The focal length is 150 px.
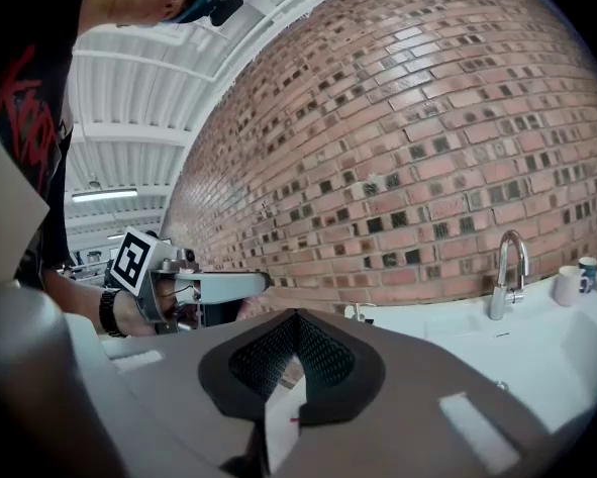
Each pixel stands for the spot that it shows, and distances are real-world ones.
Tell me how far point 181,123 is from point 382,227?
2.47 m

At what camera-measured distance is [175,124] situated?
134.2 centimetres

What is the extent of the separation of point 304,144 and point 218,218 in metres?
0.88

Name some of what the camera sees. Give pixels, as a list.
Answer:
- dispenser (359, 310)

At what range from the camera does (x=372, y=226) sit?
0.48 m

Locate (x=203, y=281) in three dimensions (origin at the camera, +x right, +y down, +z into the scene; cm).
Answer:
(-10.0, 4.5, 14.4)

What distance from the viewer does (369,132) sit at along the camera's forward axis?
0.42m

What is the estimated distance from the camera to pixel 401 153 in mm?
377

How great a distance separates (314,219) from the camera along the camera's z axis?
0.61 m

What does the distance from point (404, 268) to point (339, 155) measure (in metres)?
0.45

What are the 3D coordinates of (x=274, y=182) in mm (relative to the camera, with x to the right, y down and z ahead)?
(-118, -274, 706)

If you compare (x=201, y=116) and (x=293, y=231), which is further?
(x=201, y=116)

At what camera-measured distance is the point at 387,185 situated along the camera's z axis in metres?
0.42

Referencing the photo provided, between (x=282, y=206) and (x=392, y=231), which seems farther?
(x=282, y=206)

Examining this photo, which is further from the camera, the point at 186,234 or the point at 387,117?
the point at 186,234

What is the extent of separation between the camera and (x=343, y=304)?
22.95 inches

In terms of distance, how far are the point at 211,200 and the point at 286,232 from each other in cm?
85.7

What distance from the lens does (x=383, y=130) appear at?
1.287 feet
